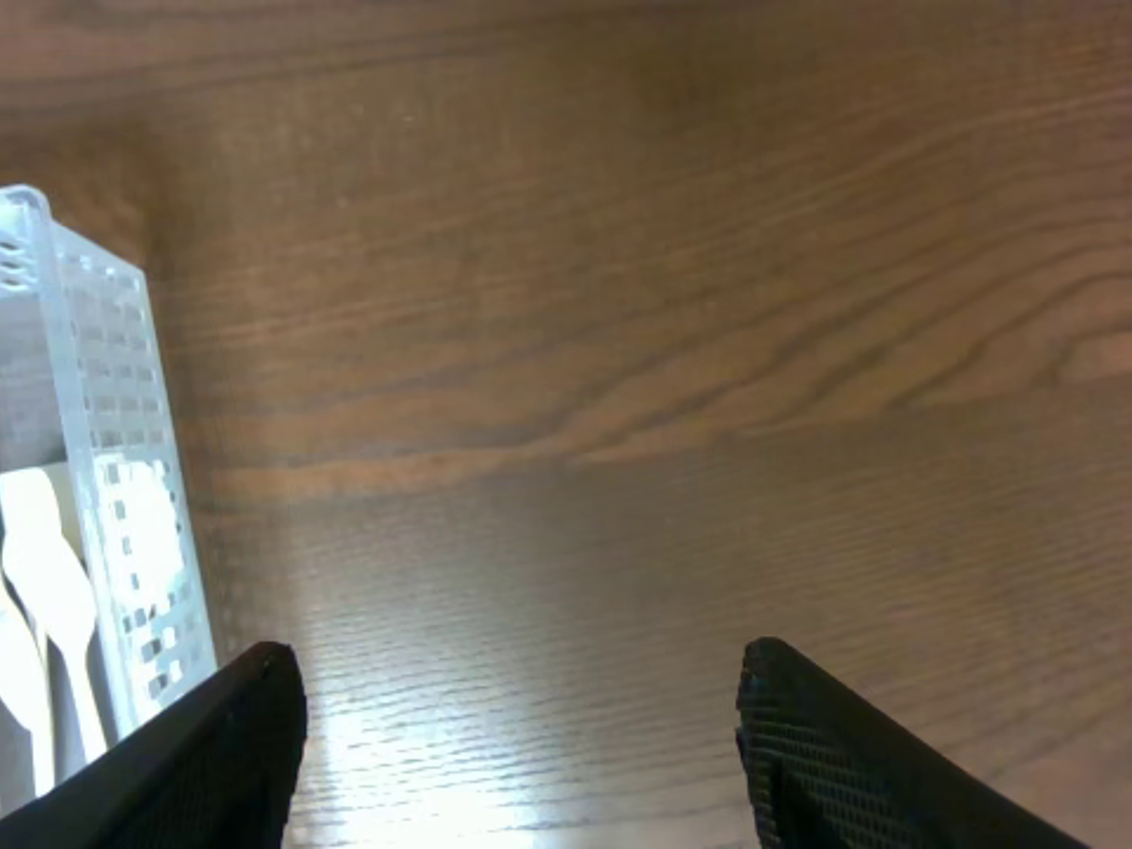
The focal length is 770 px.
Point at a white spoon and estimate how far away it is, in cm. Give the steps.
Position in the image: (45, 569)
Edge pixels: (7, 472), (96, 703)
Span in the image = sqrt((96 - 7)**2 + (703 - 472)**2) = 248 px
Physical span ~ 11.2 cm
Depth = focal length * physical span / span in the image = 770 * 11.2 / 248 = 34.8 cm
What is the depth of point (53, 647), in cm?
34.5
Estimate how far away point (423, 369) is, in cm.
34.6
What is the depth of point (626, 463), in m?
0.345
